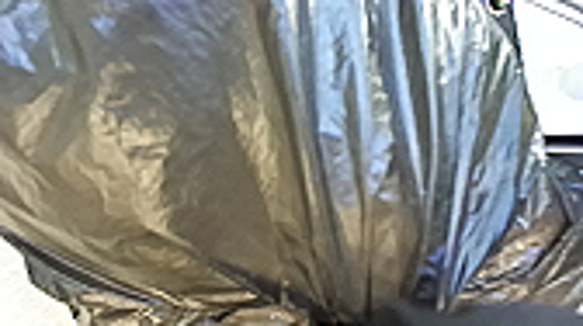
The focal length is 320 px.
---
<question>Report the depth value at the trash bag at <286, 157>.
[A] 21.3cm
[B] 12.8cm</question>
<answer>[B] 12.8cm</answer>
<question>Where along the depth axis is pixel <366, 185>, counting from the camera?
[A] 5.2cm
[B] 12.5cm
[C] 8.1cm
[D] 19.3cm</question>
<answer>[B] 12.5cm</answer>
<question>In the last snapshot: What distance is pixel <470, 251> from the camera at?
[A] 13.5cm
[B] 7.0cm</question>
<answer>[A] 13.5cm</answer>
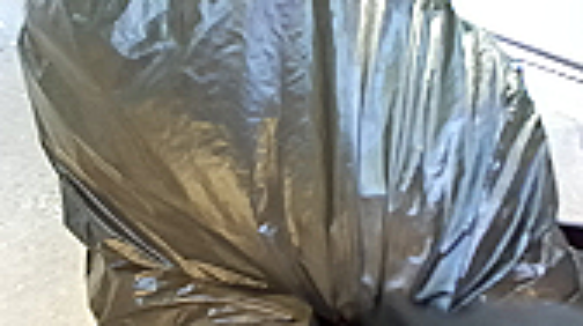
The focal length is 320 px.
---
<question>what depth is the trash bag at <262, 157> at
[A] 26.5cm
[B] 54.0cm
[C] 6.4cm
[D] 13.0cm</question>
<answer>[D] 13.0cm</answer>
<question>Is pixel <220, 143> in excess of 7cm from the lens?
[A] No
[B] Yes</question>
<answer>[B] Yes</answer>
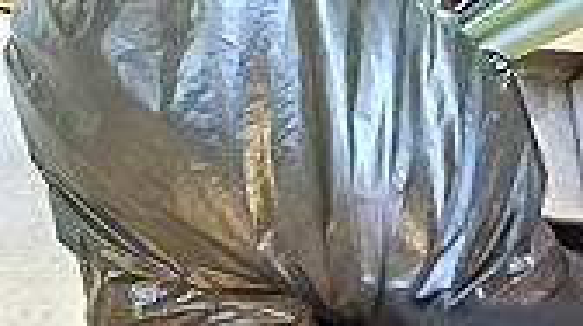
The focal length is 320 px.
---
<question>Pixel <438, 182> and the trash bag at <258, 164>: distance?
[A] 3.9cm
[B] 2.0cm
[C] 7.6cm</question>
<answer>[C] 7.6cm</answer>
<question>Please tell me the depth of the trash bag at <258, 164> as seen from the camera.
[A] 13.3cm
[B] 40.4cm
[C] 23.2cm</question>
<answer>[A] 13.3cm</answer>
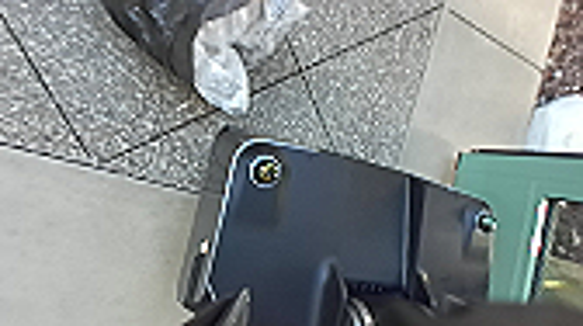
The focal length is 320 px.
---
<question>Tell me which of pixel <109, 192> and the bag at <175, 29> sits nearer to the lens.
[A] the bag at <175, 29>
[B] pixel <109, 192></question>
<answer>[A] the bag at <175, 29></answer>
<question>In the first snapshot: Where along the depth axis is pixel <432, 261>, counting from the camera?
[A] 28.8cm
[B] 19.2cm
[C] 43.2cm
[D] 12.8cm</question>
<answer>[D] 12.8cm</answer>
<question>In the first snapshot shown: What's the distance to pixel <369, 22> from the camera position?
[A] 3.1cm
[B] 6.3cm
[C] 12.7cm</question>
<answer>[C] 12.7cm</answer>
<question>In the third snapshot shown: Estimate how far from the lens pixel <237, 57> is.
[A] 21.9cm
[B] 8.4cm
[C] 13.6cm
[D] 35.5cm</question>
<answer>[C] 13.6cm</answer>
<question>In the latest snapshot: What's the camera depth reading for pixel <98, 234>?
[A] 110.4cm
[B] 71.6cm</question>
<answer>[B] 71.6cm</answer>
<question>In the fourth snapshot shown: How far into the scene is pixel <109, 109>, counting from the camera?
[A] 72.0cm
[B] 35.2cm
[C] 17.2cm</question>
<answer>[A] 72.0cm</answer>
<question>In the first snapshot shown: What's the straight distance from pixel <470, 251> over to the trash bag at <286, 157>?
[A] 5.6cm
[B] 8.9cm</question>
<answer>[B] 8.9cm</answer>
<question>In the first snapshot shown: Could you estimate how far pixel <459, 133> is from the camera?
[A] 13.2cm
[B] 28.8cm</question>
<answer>[A] 13.2cm</answer>
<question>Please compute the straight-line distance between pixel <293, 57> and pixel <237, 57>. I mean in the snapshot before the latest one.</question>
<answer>2.4cm</answer>
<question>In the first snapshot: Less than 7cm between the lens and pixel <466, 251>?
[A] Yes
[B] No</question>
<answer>[B] No</answer>
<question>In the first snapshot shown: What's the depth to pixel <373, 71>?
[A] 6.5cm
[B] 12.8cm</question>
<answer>[B] 12.8cm</answer>
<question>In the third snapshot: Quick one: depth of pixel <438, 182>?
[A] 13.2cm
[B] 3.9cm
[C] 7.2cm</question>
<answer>[A] 13.2cm</answer>
